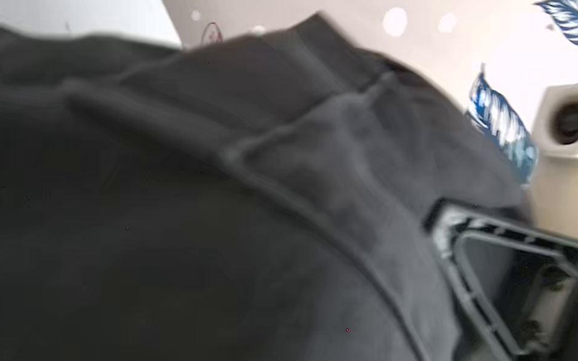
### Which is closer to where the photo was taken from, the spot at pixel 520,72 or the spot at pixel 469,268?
spot at pixel 469,268

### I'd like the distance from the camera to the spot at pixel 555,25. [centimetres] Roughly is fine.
38

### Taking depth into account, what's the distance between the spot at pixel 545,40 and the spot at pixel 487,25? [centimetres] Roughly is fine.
6

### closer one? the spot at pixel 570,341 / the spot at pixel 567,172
spot at pixel 570,341

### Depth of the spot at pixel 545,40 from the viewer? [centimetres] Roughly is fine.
39

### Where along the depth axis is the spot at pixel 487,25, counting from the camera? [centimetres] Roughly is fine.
40

